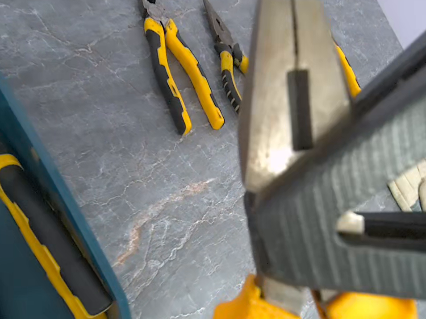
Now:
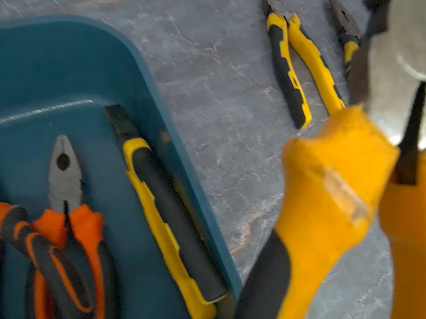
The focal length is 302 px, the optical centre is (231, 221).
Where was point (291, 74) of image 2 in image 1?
[170, 82]
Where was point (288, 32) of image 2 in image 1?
[165, 38]
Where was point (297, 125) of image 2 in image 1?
[179, 131]
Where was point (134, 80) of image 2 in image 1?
out of view
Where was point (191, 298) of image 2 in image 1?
[77, 312]
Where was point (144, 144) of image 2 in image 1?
[12, 160]
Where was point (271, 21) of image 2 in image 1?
[148, 25]
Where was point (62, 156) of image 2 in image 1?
out of view
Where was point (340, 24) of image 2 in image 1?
[216, 32]
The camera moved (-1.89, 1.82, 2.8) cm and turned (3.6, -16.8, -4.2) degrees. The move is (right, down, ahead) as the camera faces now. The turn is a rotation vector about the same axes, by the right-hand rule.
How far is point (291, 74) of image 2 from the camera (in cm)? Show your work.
Same point in image 1: (170, 82)
Lens distortion: small, but non-square pixels can throw off triangulation
Estimated depth ~ 28.8 cm
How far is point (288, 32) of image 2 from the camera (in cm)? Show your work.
Same point in image 1: (165, 38)
Lens distortion: small, but non-square pixels can throw off triangulation
Estimated depth ~ 31.1 cm
